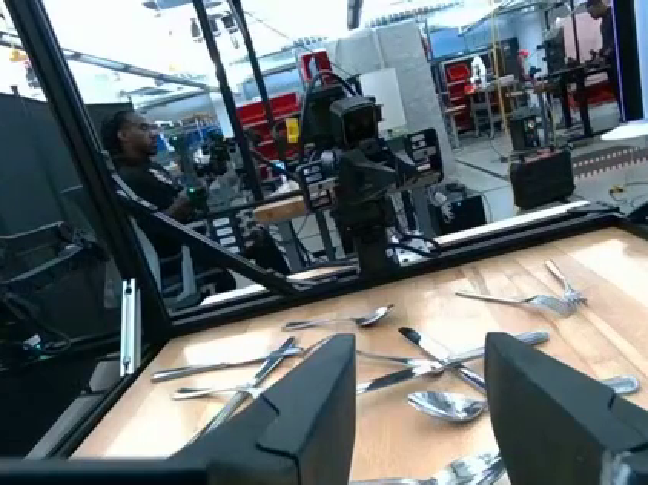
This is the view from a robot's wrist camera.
**Question:** If the camera rolled a full turn around its lens axis, which side of the image would the knife at pixel <430, 346> be on, left or right?
**Answer:** right

**Question:** If you ran a tape measure from the lens to each object, which of the knife at pixel <430, 346> or the spoon at pixel <475, 470> would give the larger reading?
**Answer:** the knife

**Question:** Trimming the image upward from its lower edge, which of the knife at pixel <430, 346> or the spoon at pixel <475, 470> is the first to be trimmed off?
**Answer:** the spoon

